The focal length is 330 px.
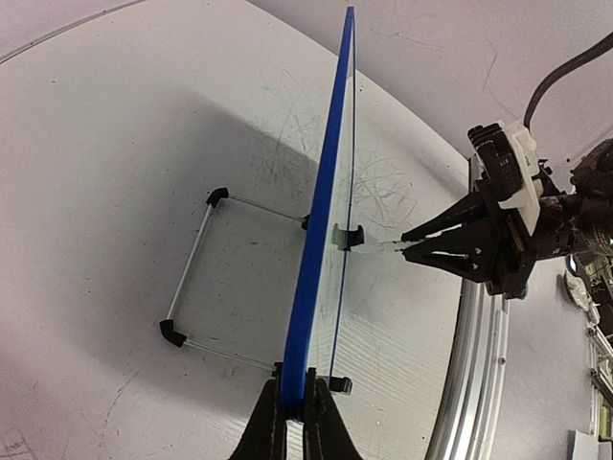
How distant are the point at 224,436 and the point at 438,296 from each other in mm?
311

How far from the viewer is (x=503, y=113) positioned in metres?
0.567

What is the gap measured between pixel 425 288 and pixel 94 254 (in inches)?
14.79

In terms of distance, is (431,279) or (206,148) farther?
(431,279)

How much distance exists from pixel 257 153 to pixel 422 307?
0.275 meters

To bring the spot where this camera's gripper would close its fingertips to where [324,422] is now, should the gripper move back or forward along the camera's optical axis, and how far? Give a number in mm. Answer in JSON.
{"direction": "back", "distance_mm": 26}

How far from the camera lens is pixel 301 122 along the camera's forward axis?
0.445 meters

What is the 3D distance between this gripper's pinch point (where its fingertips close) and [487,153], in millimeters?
181

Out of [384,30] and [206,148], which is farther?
[384,30]

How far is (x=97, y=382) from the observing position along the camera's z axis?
0.197 m

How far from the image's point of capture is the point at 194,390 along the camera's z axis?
0.751 ft

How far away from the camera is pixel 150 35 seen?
41.0cm

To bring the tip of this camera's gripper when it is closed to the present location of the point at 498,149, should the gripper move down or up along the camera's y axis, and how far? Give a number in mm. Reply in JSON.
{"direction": "up", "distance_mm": 101}

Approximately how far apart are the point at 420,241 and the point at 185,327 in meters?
0.212

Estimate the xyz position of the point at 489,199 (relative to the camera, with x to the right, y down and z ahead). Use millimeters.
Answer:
(164, -21, 246)

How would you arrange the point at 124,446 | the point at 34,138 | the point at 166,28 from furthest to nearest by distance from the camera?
the point at 166,28, the point at 34,138, the point at 124,446

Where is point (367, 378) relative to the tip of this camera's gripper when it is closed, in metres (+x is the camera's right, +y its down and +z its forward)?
(0.069, 0.103, 0.204)

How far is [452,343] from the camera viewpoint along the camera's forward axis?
14.92 inches

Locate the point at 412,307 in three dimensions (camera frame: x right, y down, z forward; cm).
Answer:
(13.7, 10.0, 36.8)

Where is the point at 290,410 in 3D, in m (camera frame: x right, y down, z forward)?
(-0.002, 0.048, 0.075)

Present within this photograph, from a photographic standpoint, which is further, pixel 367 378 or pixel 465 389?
pixel 465 389

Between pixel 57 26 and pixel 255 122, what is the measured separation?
1.222 ft

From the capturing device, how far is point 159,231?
0.282 metres

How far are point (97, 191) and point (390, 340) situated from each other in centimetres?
33.8

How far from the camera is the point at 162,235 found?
281mm

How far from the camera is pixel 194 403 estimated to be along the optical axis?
223mm

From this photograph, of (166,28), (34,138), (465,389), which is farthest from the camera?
(166,28)
